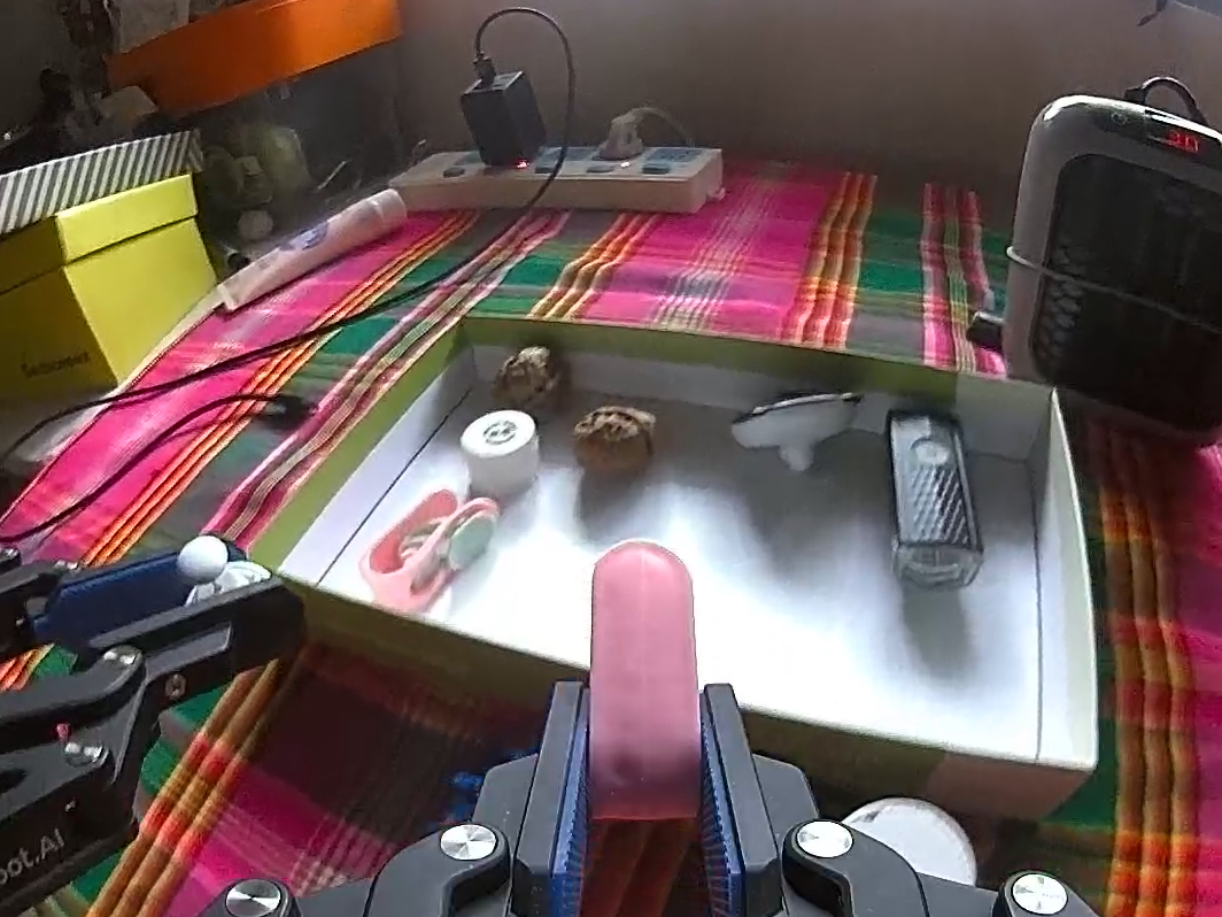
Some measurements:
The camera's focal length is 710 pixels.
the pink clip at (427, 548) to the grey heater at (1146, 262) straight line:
10.8 inches.
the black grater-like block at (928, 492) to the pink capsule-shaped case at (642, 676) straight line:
5.3 inches.
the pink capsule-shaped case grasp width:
0.7 inches.
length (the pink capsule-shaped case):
1.8 inches.
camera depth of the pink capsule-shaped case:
4.3 inches.
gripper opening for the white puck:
1.0 inches.
